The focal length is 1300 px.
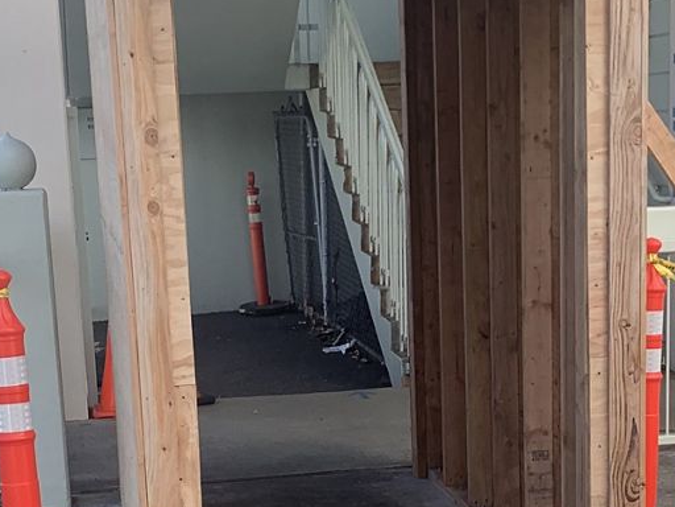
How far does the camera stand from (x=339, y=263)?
33.5ft

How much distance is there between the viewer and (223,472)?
6.02 m

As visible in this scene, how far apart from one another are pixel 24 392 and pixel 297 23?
22.5 feet

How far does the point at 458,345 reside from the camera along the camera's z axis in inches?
218

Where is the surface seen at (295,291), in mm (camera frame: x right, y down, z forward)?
(-376, 342, 11815)

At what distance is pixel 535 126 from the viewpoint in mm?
4399

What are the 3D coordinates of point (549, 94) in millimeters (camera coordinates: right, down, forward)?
(714, -536, 4351)

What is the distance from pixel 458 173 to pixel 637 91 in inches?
66.5

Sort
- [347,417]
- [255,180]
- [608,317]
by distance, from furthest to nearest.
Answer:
[255,180] > [347,417] > [608,317]

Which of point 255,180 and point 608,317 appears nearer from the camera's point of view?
point 608,317

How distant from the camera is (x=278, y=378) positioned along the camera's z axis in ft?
29.1

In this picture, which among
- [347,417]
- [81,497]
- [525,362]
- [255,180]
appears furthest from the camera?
[255,180]

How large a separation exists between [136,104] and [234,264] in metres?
8.44

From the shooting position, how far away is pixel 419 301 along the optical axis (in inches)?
226

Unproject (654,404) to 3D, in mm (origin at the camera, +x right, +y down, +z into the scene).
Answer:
(1080, 514, 4376)

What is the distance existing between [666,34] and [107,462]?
3995 mm

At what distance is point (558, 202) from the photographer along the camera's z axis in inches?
170

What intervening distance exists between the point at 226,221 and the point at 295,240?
28.2 inches

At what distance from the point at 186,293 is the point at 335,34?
227 inches

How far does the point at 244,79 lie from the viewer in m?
10.9

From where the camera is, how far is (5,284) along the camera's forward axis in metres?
3.97

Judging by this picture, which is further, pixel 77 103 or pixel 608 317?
pixel 77 103

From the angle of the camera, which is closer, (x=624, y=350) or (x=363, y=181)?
(x=624, y=350)
